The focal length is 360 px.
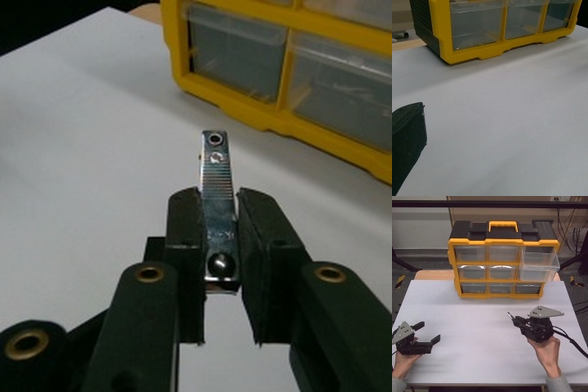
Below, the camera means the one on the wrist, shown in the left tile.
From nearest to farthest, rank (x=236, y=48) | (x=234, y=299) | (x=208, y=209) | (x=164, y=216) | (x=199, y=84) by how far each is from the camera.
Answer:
(x=208, y=209)
(x=234, y=299)
(x=164, y=216)
(x=236, y=48)
(x=199, y=84)

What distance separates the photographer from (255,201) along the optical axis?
0.095 m

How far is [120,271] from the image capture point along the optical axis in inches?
10.70

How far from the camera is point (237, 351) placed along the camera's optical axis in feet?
0.751

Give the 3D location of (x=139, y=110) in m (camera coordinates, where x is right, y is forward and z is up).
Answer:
(-0.065, 0.405, 0.098)

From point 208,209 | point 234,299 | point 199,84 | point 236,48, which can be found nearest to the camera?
point 208,209

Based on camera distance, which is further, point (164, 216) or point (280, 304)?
point (164, 216)

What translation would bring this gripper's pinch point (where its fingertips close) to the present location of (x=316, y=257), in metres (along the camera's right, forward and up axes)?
(0.084, 0.158, -0.040)

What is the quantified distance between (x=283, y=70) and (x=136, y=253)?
204 millimetres

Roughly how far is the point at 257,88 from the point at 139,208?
0.550 feet

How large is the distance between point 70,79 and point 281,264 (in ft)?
1.504

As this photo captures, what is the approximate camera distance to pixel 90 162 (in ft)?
1.161

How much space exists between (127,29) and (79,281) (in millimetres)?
420

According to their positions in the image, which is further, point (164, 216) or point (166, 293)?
point (164, 216)

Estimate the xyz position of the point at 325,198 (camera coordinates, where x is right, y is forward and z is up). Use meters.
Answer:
(0.111, 0.306, -0.002)

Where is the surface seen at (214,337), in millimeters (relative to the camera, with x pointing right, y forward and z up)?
(12, 236, -94)

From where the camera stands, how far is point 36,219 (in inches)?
12.21

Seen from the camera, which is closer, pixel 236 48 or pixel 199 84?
pixel 236 48

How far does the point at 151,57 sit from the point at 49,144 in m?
0.195

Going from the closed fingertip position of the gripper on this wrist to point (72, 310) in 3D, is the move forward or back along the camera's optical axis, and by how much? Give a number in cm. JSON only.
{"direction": "forward", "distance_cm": 14.0}

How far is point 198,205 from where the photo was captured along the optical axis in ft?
0.308

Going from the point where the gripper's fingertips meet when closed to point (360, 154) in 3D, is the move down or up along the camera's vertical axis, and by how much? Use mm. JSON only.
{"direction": "up", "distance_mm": 43}

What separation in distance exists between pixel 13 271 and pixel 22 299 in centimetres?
2.8

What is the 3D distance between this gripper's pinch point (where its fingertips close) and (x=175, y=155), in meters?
0.245

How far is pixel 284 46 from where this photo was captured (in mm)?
306

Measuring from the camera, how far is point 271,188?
1.040 feet

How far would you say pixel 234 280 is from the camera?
0.087 metres
